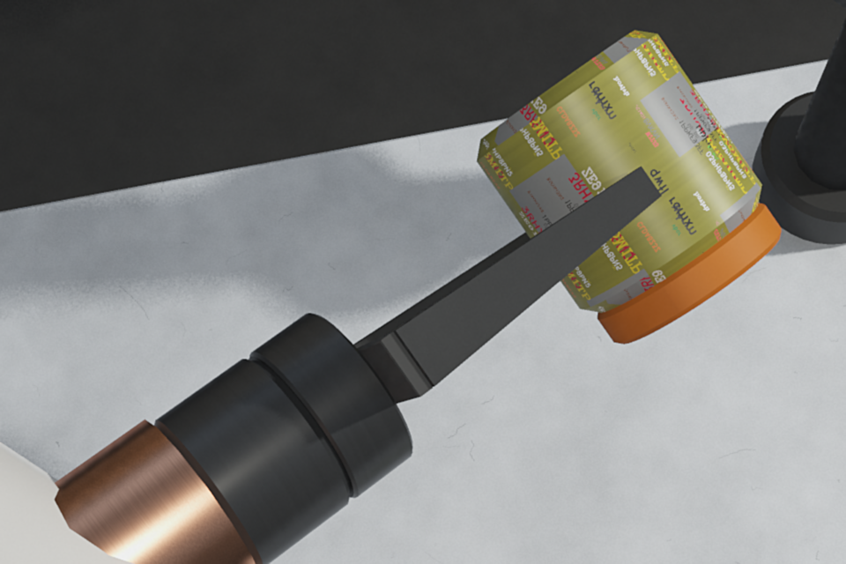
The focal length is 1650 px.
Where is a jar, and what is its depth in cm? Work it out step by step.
Position in the image: (606, 144)
Edge pixels: (557, 83), (708, 299)
Span in the image = √((708 - 557)² + (299 - 83)²) = 264 px
Actual span ≈ 9.5 cm
Depth = focal length × actual span / span in the image = 1650 × 9.5 / 264 = 59.4 cm
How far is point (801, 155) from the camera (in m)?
0.846
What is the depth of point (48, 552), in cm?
52.0
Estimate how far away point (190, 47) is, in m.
1.829
